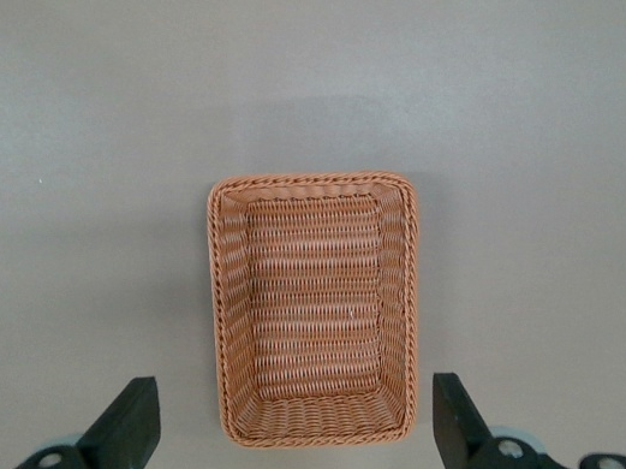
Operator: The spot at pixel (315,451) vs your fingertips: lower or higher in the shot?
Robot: lower
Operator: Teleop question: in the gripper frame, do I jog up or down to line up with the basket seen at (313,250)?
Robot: down
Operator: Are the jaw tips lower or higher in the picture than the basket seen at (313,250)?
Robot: lower
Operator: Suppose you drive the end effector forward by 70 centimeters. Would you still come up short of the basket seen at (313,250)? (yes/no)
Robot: no
